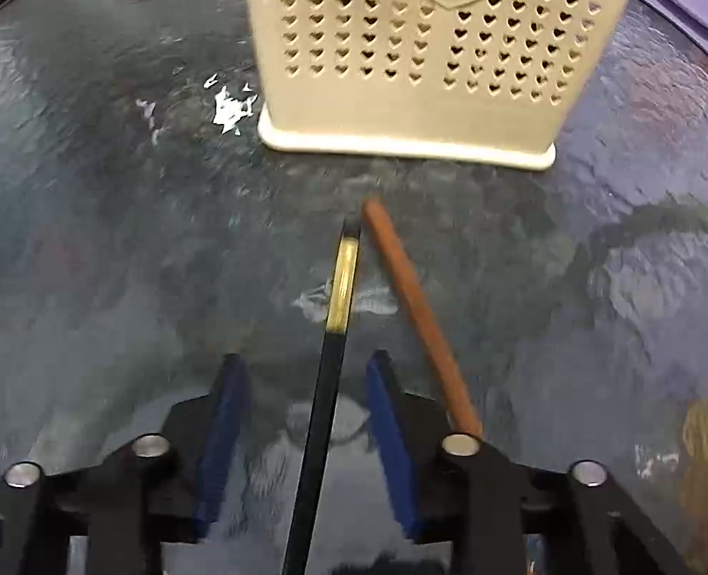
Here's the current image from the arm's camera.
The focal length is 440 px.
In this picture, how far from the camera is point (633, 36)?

Approx. 28.2 cm

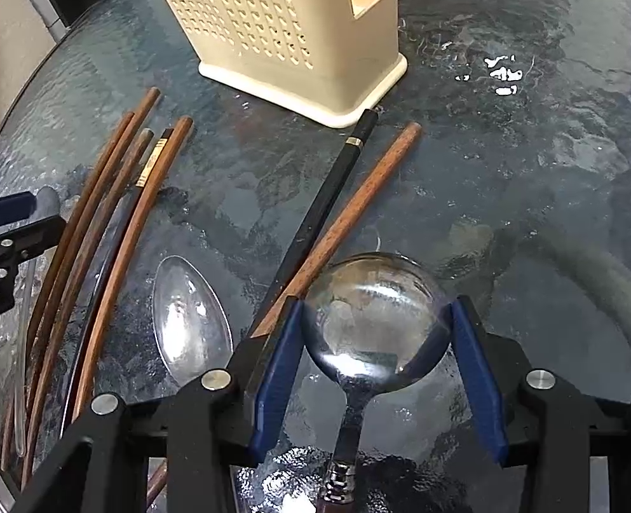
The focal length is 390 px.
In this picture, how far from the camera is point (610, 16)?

Approx. 17.9 cm

